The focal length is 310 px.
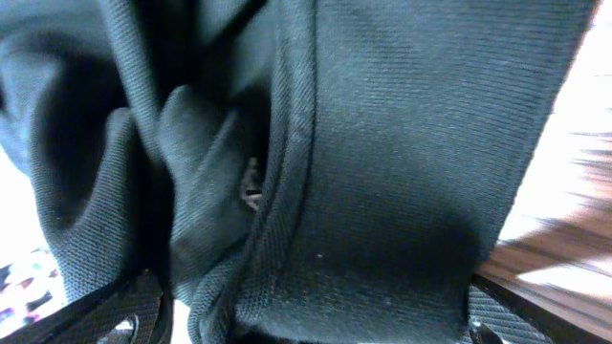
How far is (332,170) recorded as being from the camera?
0.281 feet

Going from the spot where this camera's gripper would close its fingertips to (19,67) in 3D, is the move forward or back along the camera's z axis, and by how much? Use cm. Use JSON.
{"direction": "forward", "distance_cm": 2.8}

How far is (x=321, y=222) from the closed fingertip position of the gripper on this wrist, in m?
0.023

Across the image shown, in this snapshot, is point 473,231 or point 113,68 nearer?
point 473,231

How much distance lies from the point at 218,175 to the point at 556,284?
0.305 feet

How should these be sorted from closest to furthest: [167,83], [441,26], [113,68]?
1. [441,26]
2. [167,83]
3. [113,68]

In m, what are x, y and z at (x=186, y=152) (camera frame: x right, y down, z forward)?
(-0.032, -0.005, 0.084)

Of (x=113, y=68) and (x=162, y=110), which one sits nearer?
(x=162, y=110)

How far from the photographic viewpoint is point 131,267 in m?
0.082

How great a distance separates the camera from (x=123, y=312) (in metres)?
0.077

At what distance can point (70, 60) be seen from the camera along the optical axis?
4.70 inches

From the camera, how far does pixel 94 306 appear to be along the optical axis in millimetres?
67

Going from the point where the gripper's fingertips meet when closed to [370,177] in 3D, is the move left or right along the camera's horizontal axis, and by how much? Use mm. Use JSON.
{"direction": "right", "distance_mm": 19}

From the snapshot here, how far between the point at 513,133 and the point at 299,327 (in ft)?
0.230

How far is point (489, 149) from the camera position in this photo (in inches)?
2.97

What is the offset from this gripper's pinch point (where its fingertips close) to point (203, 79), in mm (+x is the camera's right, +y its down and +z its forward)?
(-32, -64, 5)

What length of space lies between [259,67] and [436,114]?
2.06 inches

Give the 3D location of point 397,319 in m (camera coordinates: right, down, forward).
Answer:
(0.024, 0.039, 0.080)

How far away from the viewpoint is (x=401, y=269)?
0.275 ft

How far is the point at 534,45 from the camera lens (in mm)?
63

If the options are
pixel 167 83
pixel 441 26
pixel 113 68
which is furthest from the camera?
pixel 113 68

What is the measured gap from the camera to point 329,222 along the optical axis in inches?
3.36

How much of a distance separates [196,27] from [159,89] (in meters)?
0.022

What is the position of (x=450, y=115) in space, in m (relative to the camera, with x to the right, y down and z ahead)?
(0.037, -0.014, 0.077)

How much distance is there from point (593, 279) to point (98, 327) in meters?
0.115

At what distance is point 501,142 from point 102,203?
0.337ft
